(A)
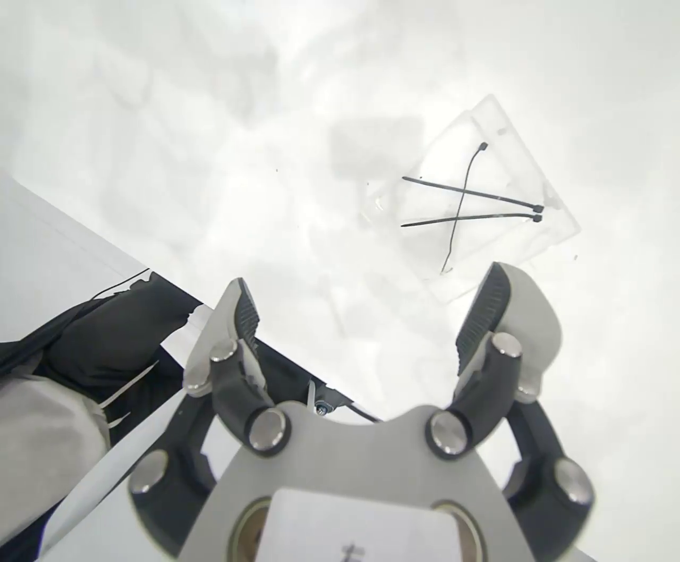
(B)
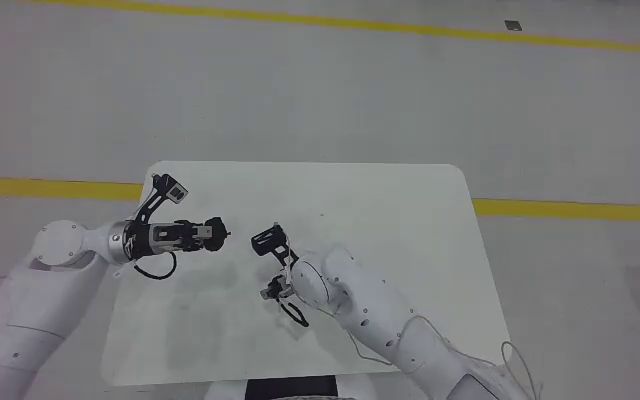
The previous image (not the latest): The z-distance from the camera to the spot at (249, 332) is 101 millimeters.
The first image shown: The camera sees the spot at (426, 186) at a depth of 178 millimeters.
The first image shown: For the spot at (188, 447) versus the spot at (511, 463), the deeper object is the spot at (511, 463).
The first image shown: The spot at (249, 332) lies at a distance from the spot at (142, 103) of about 226 millimeters.
